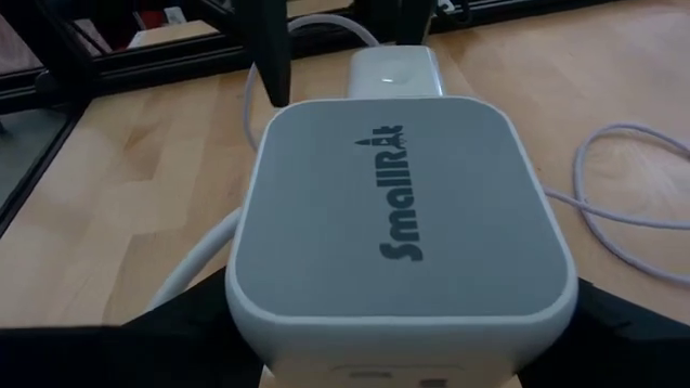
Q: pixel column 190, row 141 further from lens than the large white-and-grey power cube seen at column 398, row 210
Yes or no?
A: Yes.
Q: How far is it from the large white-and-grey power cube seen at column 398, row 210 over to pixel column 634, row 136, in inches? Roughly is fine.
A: Approx. 11 inches.
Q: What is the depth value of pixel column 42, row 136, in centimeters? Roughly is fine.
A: Approx. 37 centimeters.
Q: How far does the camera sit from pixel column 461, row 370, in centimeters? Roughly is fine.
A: Approx. 6 centimeters.
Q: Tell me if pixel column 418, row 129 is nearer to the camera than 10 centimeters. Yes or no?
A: Yes.
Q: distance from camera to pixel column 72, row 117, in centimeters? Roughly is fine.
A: Approx. 39 centimeters.
